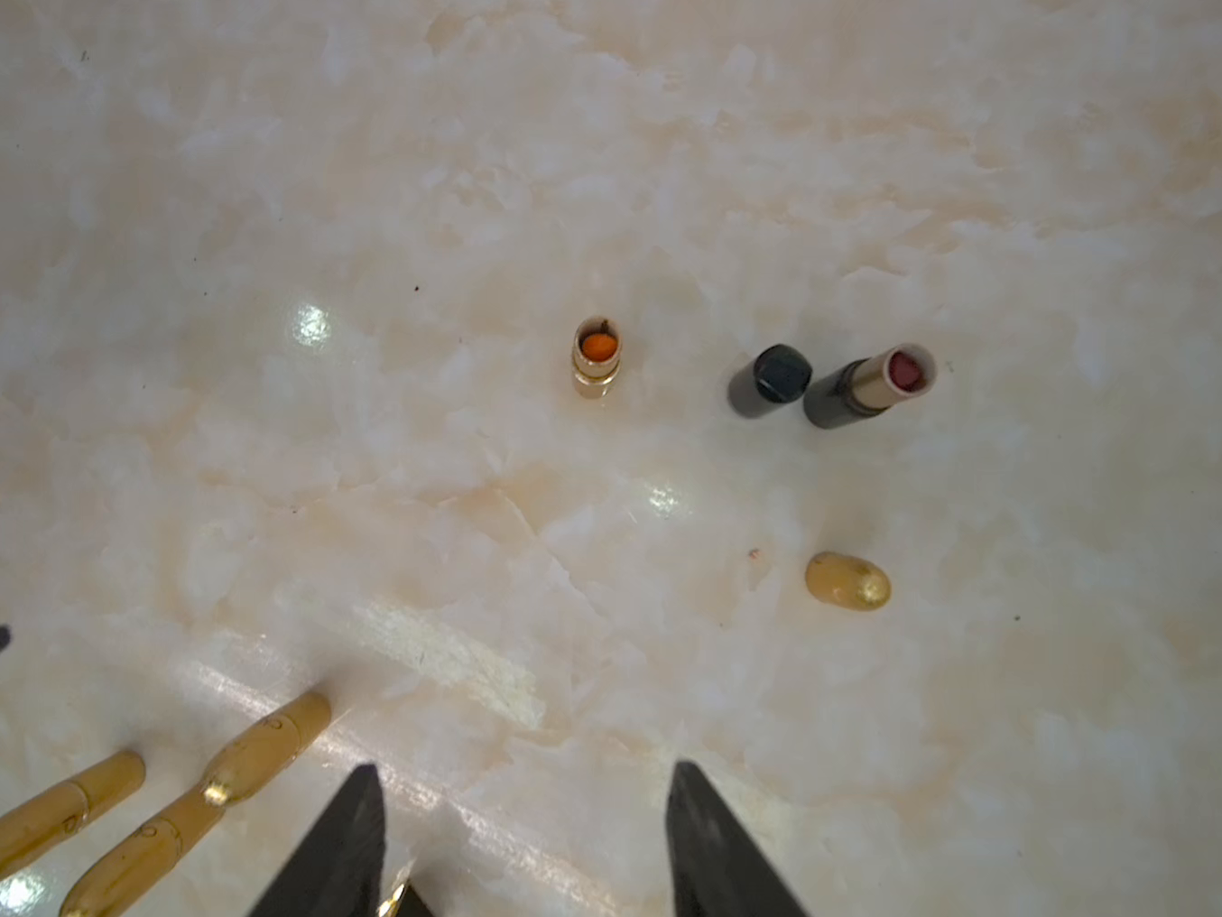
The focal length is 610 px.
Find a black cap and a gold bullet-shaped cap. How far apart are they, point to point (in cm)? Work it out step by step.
Black cap: pixel (769, 379), depth: about 21.7 cm
Gold bullet-shaped cap: pixel (848, 579), depth: about 22.0 cm
Offset in the image plane: about 7.4 cm
Depth offset = 22.0 - 21.7 = 0.3 cm
Total distance = sqrt(offset in the image plane^2 + depth offset^2) = sqrt(7.4^2 + 0.3^2) = 7.4 cm
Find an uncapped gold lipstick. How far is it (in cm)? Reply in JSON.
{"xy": [597, 356], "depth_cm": 20.9}
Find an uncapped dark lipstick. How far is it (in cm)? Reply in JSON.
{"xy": [865, 384], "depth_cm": 20.6}
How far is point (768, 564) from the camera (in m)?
0.25
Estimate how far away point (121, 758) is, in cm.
26.1
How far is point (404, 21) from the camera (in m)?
0.28
